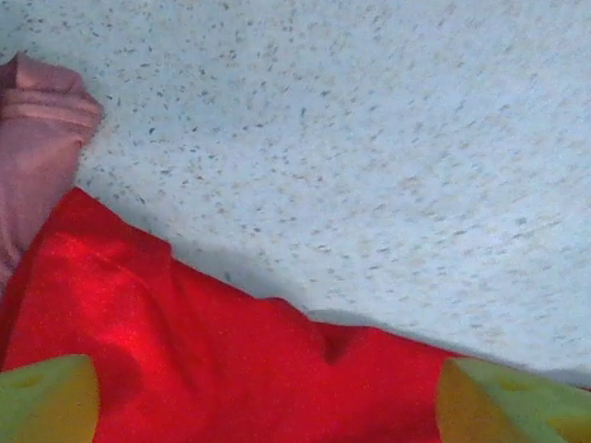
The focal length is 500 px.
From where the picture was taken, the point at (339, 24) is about 300 millimetres away.
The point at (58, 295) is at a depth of 206 millimetres.
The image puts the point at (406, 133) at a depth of 292 millimetres.
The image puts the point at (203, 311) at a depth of 235 millimetres.
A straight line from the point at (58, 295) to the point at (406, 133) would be 204 millimetres long.
